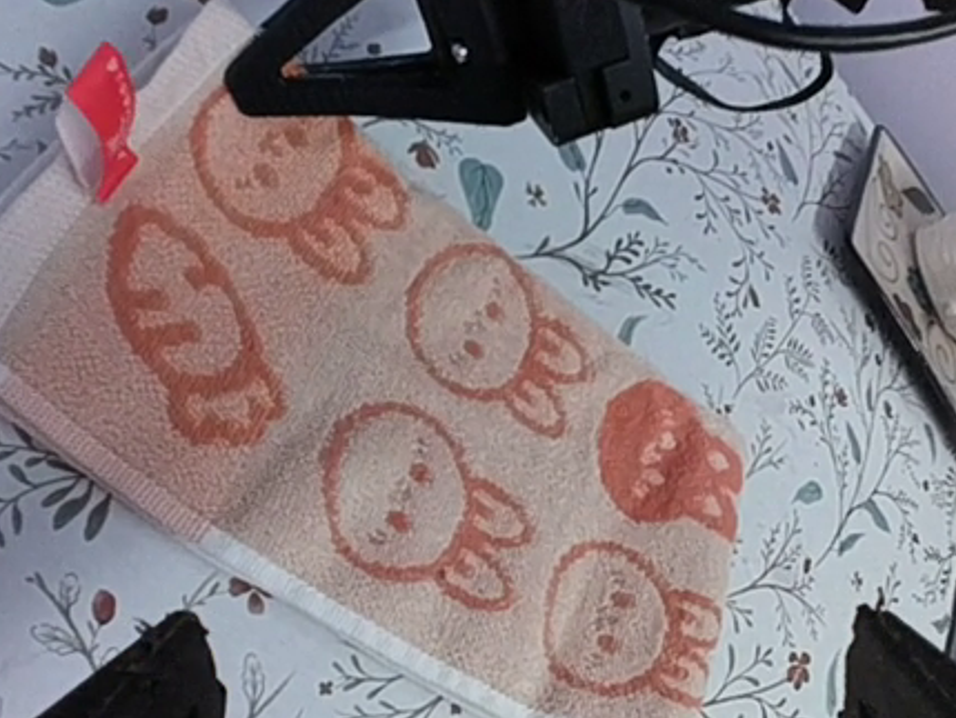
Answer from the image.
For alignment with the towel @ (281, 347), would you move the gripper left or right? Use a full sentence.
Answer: From the hand's current position, the towel @ (281, 347) is to the left.
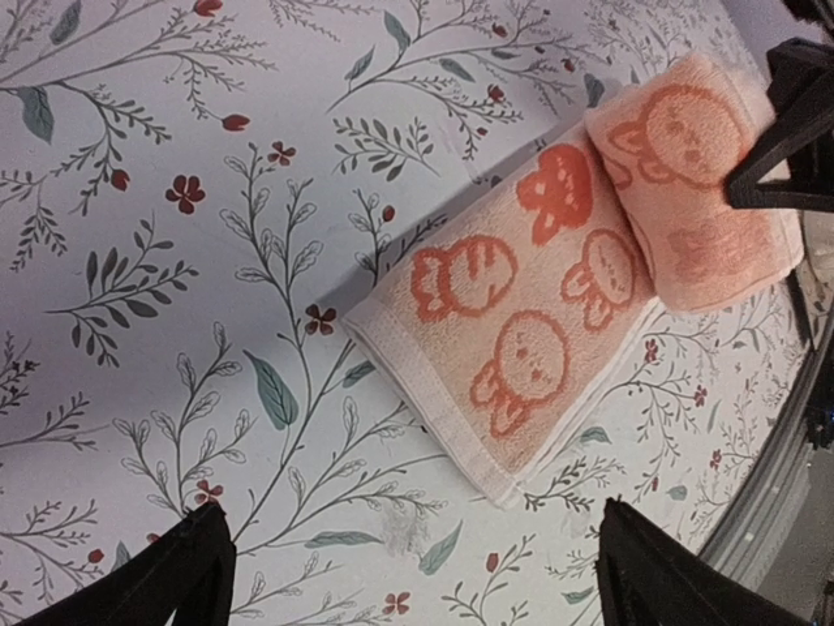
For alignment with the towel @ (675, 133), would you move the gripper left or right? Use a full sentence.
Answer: From the hand's current position, the towel @ (675, 133) is to the right.
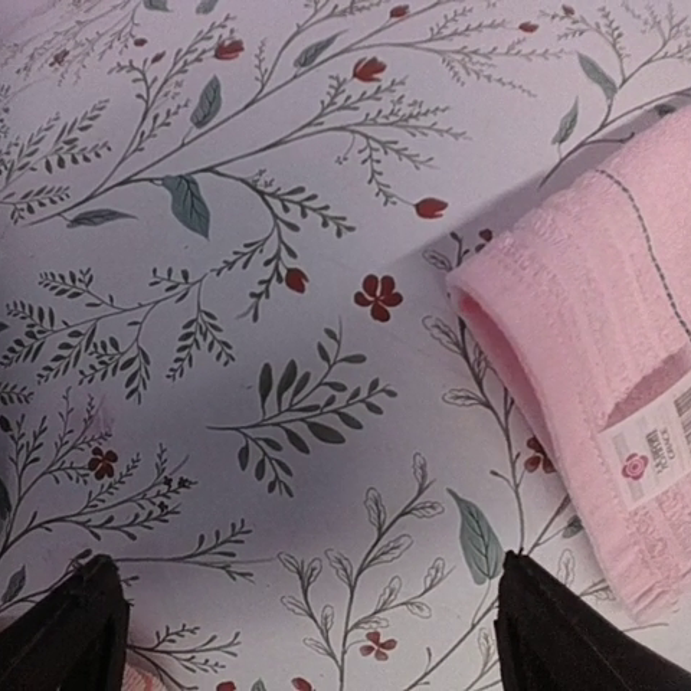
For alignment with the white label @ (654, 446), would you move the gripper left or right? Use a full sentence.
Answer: From the hand's current position, the white label @ (654, 446) is to the right.
